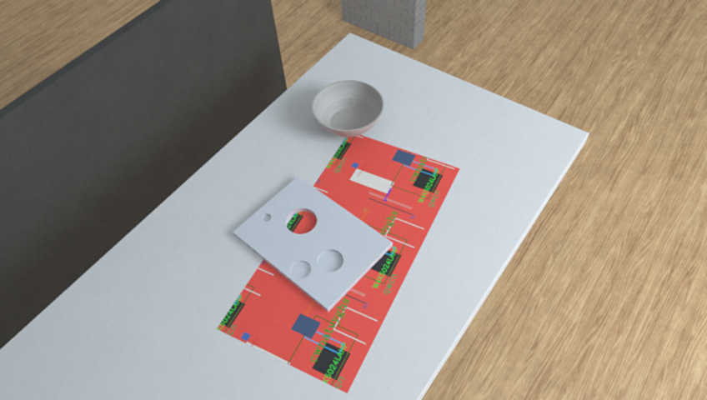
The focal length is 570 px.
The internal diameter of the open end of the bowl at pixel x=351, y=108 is 12.9 cm.
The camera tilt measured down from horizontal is 54 deg.
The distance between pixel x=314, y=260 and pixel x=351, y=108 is 34.7 cm.
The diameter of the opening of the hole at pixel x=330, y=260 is 4.2 cm.
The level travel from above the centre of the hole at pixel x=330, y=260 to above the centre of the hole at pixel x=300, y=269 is 4.9 cm.
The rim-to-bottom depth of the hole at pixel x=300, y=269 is 0.4 cm.
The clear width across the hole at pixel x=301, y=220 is 5.2 cm.
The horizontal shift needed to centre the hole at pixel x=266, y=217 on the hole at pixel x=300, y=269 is 11.9 cm.
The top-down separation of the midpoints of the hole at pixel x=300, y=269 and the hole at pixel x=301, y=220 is 9.3 cm.
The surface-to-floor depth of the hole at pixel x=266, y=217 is 0.5 cm.
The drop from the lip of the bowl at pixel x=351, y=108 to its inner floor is 4.6 cm.
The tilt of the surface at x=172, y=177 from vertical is 0 deg.
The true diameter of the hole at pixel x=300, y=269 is 3.3 cm.
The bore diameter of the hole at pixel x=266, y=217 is 1.6 cm.
